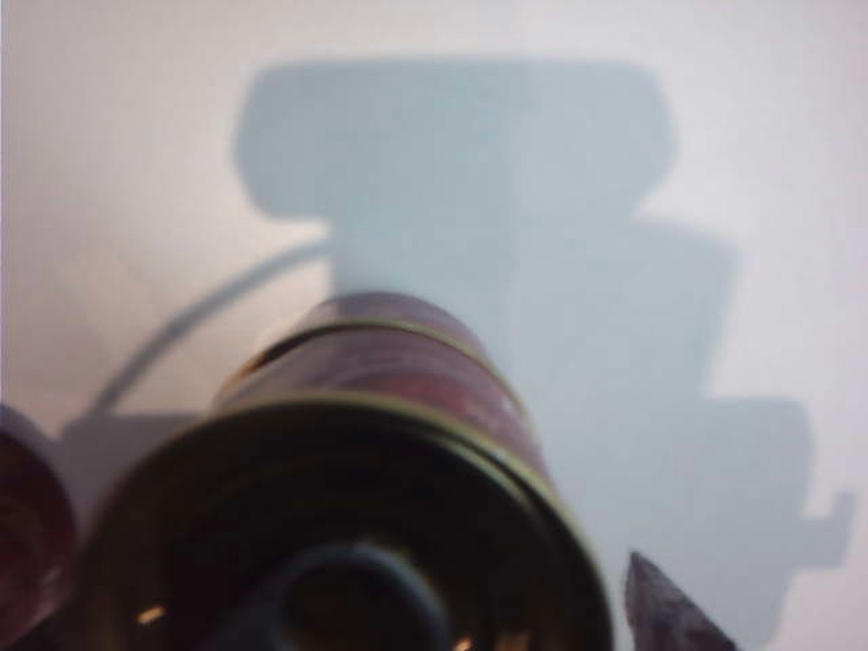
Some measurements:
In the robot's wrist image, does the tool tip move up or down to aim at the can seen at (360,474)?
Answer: Up in the wrist-cam view.
